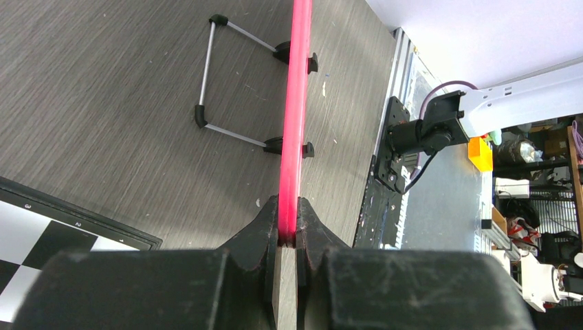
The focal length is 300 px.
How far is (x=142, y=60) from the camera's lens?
31.3 cm

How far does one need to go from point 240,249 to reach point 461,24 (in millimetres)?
802

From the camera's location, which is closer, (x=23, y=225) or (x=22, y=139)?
(x=23, y=225)

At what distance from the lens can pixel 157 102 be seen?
0.316 m

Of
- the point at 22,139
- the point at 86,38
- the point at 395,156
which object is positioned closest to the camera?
the point at 22,139

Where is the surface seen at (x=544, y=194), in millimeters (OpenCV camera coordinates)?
(2601, 280, 3020)

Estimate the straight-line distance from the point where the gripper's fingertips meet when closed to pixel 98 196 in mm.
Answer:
210

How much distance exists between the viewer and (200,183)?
0.333 meters

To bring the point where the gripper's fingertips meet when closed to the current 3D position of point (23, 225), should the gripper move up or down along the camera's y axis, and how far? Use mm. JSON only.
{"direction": "down", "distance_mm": 26}

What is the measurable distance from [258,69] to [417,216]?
44.4 cm

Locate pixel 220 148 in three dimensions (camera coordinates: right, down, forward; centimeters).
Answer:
(-8.5, -2.2, 35.6)

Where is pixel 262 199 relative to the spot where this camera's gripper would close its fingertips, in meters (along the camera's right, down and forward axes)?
(-0.035, 0.024, 0.234)

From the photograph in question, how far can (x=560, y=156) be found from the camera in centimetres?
308.4

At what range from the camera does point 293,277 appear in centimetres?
4.4

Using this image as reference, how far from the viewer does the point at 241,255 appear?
3.00 inches

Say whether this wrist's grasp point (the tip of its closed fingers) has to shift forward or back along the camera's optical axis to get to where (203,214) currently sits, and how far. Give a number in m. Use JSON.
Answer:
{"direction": "forward", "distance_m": 0.180}

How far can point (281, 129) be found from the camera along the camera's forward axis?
1.388 ft

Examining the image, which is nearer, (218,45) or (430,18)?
(218,45)

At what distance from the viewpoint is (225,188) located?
1.155 ft

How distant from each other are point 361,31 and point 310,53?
0.183 meters

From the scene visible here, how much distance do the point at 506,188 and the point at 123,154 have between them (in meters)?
3.867

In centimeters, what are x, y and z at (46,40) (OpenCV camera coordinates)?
(-21.8, -11.3, 26.1)

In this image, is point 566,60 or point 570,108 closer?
point 570,108

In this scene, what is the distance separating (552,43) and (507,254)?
602 mm

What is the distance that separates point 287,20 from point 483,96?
0.329 metres

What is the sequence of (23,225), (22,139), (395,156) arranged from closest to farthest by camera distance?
(23,225)
(22,139)
(395,156)

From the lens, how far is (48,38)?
263 mm
